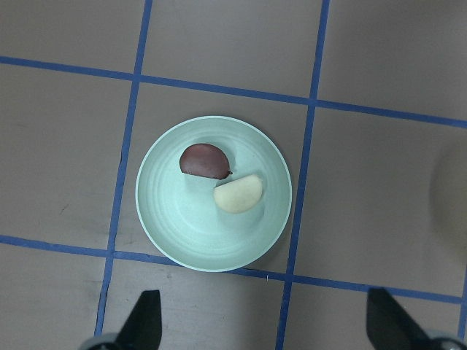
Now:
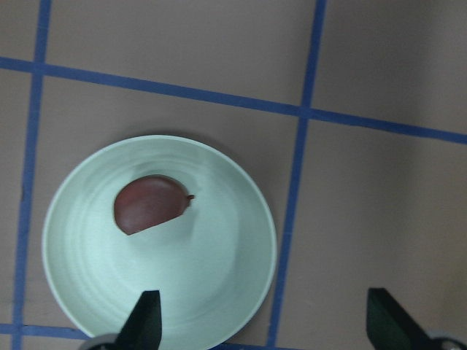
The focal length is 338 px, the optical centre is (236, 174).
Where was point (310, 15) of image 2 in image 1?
[313, 38]
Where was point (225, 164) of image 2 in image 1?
[256, 135]
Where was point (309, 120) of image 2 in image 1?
[316, 108]
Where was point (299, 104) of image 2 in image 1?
[308, 97]
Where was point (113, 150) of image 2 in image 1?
[182, 126]
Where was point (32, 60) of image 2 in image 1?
[132, 72]
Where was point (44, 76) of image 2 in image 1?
[140, 83]
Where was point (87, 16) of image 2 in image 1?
[167, 44]
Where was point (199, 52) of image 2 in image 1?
[238, 64]
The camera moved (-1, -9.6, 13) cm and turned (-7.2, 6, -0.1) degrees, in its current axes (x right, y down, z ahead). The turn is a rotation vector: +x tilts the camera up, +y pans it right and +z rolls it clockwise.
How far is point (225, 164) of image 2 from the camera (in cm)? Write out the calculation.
Match in image 1: (256, 135)
Lens distortion: small
With the camera's turn undone = (256, 135) rotated by (7.2, -6, 0.1) degrees = (221, 91)
Disparity in y = 91 − 164 = -73 px
Pixels from centre = 91 − 174 = -83 px
Depth = (focal length × move down − pixels from centre × move ahead) / disparity = (338 × (-9.6) − (-83) × 13) / (-73) = (-3244.8 − (-1079)) / (-73) = -2165.8 / (-73) = 29.7 cm
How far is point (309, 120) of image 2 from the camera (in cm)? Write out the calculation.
Match in image 1: (316, 108)
Lens distortion: small
With the camera's turn undone = (316, 108) rotated by (7.2, -6, 0.1) degrees = (282, 64)
Disparity in y = 64 − 120 = -56 px
Pixels from centre = 64 − 174 = -110 px
Depth = (focal length × move down − pixels from centre × move ahead) / disparity = (338 × (-9.6) − (-110) × 13) / (-56) = (-3244.8 − (-1430)) / (-56) = -1814.8 / (-56) = 32.4 cm
